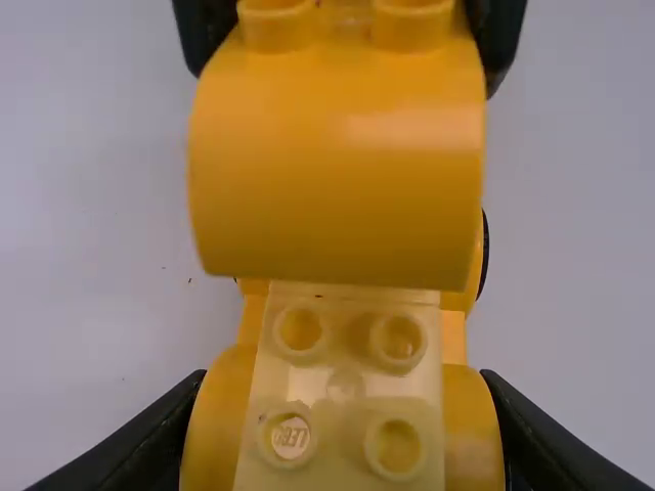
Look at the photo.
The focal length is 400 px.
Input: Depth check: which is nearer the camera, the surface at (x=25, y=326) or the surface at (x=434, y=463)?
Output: the surface at (x=434, y=463)
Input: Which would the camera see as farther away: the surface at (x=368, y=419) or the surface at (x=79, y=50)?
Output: the surface at (x=79, y=50)
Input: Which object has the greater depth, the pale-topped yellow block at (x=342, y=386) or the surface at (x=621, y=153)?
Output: the surface at (x=621, y=153)
